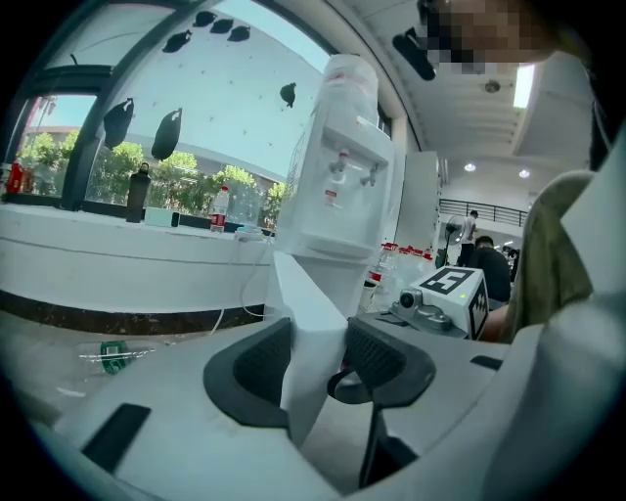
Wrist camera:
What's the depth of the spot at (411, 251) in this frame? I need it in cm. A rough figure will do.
Roughly 111cm.
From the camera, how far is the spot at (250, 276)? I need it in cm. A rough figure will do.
It's about 58cm away.
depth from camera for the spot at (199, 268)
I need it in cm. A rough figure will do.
Its depth is about 43cm.
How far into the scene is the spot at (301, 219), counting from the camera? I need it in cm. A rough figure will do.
Roughly 35cm from the viewpoint.
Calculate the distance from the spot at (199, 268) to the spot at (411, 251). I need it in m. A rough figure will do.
Close to 1.38m.
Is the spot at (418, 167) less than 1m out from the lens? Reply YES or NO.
NO
